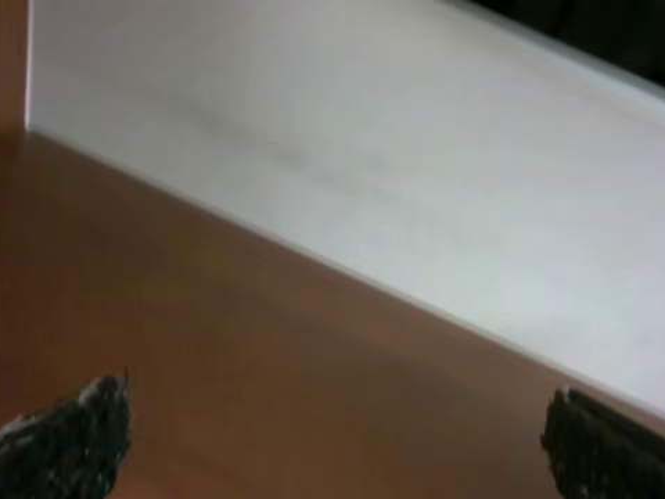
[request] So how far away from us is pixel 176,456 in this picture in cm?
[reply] 33.9 cm
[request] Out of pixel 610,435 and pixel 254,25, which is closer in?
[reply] pixel 610,435
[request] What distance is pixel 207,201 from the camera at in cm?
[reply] 70.4 cm
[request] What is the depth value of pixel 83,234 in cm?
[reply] 53.1 cm
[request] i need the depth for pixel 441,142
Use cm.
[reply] 59.7 cm
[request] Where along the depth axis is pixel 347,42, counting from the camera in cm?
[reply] 57.9 cm
